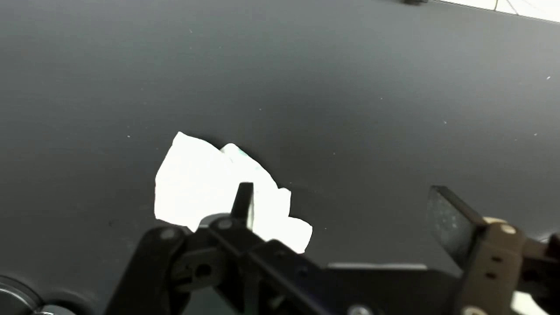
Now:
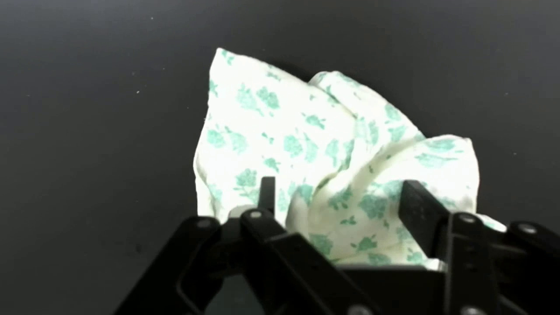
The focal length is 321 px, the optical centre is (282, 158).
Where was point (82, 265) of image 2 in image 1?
[65, 232]
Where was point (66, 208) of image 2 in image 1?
[62, 194]
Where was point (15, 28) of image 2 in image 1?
[56, 89]
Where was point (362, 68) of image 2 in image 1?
[250, 143]
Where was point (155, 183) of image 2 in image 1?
[129, 185]
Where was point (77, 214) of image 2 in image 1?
[69, 199]
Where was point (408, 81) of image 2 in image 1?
[271, 152]
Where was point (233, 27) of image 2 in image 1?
[188, 113]
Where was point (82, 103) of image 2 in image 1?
[90, 135]
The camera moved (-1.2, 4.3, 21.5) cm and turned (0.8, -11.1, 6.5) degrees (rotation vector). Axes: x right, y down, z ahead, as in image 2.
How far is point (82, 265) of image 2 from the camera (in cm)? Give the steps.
In image 1: (65, 232)
Lens distortion: small
With the camera's turn undone = (65, 232) rotated by (-0.8, 11.1, -6.5) degrees = (154, 248)
Disparity in x = 154 - 82 = 72 px
Pixels from centre = 154 - 282 = -128 px
Depth = (focal length * move right - pixels from centre * move ahead) / disparity = (321 * (-1.2) - (-128) * 21.5) / 72 = (-385.2 - (-2752)) / 72 = 2366.8 / 72 = 32.9 cm
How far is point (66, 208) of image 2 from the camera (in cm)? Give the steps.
In image 1: (62, 194)
Lens distortion: small
With the camera's turn undone = (62, 194) rotated by (-0.8, 11.1, -6.5) degrees = (148, 214)
Disparity in x = 148 - 66 = 82 px
Pixels from centre = 148 - 282 = -134 px
Depth = (focal length * move right - pixels from centre * move ahead) / disparity = (321 * (-1.2) - (-134) * 21.5) / 82 = (-385.2 - (-2881)) / 82 = 2495.8 / 82 = 30.4 cm
